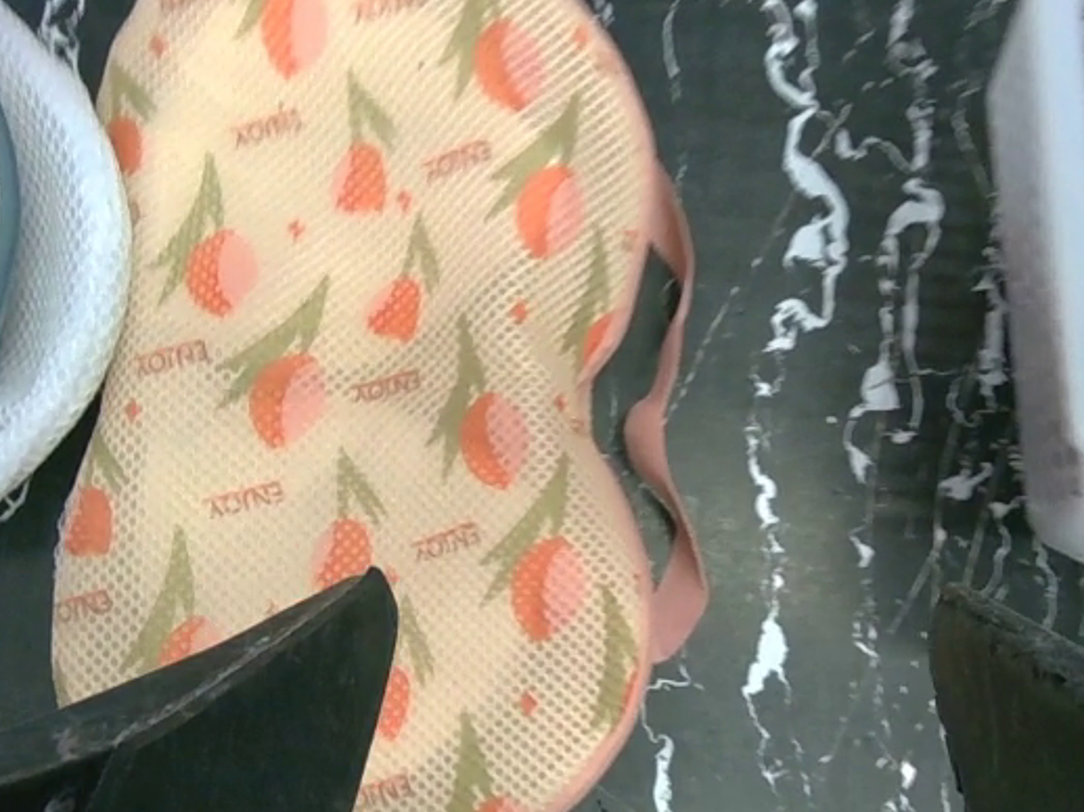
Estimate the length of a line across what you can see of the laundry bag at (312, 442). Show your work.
Physical span ≈ 17.4 cm
Edges: (93, 442), (662, 442)
Apparent span = 662 − 93 = 569 px
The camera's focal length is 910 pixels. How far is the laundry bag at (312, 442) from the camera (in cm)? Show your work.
Distance from the camera = focal length × physical span / apparent span = 910 × 17.4 / 569 = 27.8 cm
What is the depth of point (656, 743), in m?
0.318
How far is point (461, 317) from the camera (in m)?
0.275
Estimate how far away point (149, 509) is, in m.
0.264
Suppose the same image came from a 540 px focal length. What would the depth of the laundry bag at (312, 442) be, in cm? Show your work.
Distance from the camera = focal length × physical span / apparent span = 540 × 17.4 / 569 = 16.5 cm
